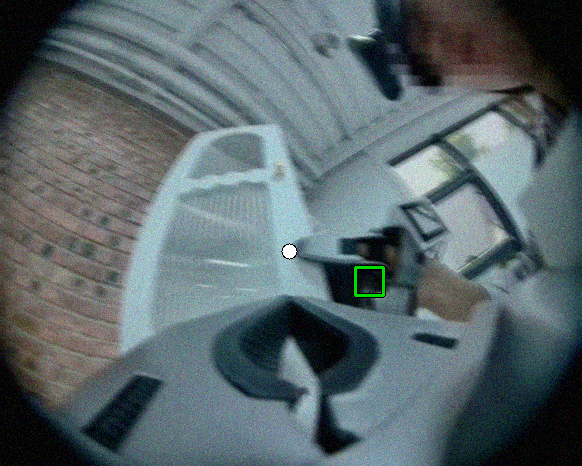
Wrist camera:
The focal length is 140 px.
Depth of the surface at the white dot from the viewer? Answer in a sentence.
Seen from the camera, the surface at the white dot lies at a depth of 16.7 centimeters.
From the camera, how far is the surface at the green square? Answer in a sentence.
Relative to the camera, the surface at the green square sits at a depth of 16.1 centimeters.
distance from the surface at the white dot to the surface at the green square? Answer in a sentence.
The distance from the surface at the white dot to the surface at the green square is 11.4 centimeters.
